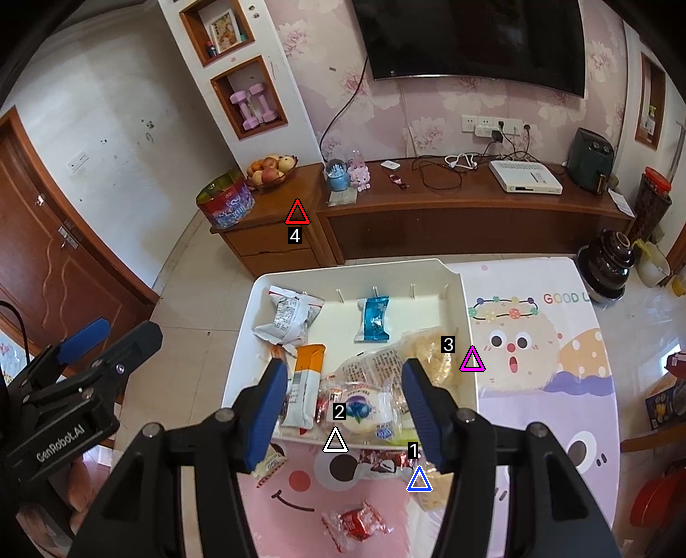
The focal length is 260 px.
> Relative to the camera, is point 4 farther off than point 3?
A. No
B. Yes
B
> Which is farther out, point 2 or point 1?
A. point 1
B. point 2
B
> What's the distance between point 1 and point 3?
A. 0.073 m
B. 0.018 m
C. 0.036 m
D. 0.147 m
D
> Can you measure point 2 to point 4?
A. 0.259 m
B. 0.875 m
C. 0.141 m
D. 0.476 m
B
